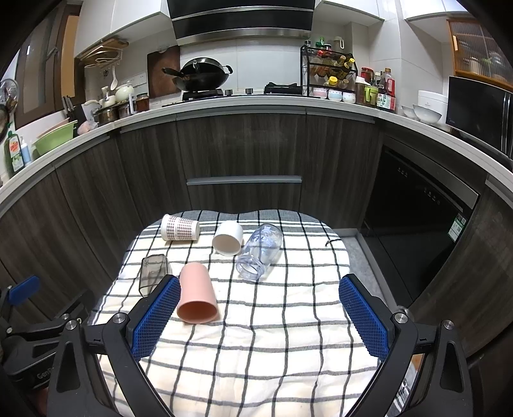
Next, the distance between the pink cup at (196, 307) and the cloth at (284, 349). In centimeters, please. 17.8 centimeters
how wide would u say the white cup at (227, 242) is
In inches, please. 2.5 inches
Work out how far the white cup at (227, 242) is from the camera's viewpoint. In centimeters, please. 44.5 centimeters
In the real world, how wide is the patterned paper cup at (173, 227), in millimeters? 59 millimeters
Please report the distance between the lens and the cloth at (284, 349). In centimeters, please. 28.1 centimeters
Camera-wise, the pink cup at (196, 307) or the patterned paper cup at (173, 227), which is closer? the pink cup
